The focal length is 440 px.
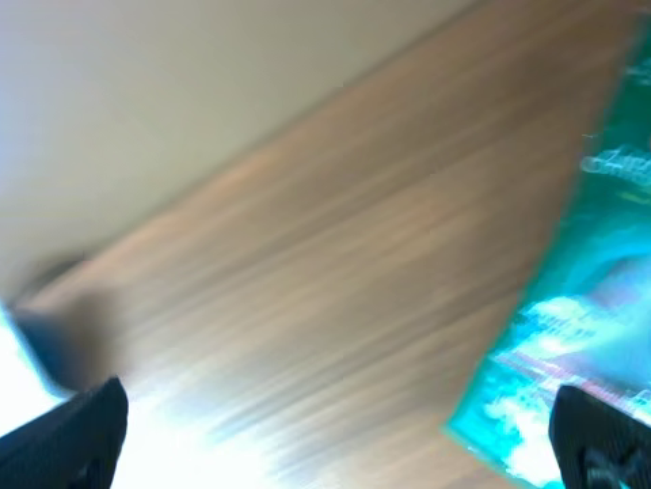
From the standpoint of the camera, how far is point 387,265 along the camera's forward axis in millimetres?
356

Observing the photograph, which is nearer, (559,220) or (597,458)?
(597,458)

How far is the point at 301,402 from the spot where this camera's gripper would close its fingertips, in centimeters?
25.8

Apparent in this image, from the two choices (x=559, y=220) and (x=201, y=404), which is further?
(x=201, y=404)

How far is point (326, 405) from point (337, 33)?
0.316 m

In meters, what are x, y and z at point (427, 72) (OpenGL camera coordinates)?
(0.098, 0.164, -0.415)

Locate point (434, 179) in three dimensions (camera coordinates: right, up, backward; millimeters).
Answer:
(93, 55, -372)

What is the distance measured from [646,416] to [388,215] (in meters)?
0.223

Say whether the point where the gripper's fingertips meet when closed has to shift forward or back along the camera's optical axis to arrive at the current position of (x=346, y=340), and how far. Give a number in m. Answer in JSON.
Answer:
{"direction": "forward", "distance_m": 0.249}

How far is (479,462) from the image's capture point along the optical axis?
0.930ft

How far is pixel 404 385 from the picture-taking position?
317 mm

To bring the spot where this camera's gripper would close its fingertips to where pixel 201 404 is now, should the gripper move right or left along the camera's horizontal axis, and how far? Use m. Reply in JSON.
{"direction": "left", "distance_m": 0.104}

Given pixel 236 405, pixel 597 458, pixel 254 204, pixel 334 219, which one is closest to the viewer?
pixel 597 458

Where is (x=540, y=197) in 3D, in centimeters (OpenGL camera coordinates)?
(16.8, 3.6, -33.6)

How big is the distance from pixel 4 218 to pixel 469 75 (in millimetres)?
432

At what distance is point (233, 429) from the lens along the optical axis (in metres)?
0.347

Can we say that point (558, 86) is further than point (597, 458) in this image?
Yes

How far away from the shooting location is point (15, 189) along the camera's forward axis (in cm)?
37.0

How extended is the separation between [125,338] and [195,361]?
0.269 feet

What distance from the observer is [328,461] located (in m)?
0.315

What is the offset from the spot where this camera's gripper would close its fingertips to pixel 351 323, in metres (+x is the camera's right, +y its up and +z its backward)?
(0.019, -0.028, -0.253)

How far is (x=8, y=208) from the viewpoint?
381 millimetres

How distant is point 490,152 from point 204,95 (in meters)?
0.249

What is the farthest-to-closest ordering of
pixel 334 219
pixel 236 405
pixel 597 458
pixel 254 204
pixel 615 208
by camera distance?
pixel 254 204 > pixel 334 219 > pixel 236 405 > pixel 615 208 > pixel 597 458

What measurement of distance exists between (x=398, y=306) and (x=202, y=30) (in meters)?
0.258

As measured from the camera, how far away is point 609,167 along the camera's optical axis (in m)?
0.324

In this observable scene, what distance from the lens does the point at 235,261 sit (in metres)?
0.405
